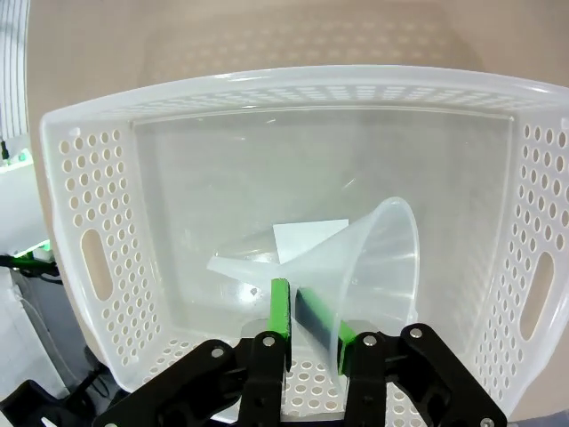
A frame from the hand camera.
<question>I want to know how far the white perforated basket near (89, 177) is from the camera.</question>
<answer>0.184 m</answer>
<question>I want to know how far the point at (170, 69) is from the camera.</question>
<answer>0.196 m</answer>
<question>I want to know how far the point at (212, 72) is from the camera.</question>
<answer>0.191 m</answer>
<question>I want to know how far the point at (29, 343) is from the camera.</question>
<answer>1.870 m</answer>
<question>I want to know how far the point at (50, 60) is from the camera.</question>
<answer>0.215 m</answer>
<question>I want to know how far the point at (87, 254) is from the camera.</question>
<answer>0.197 m</answer>
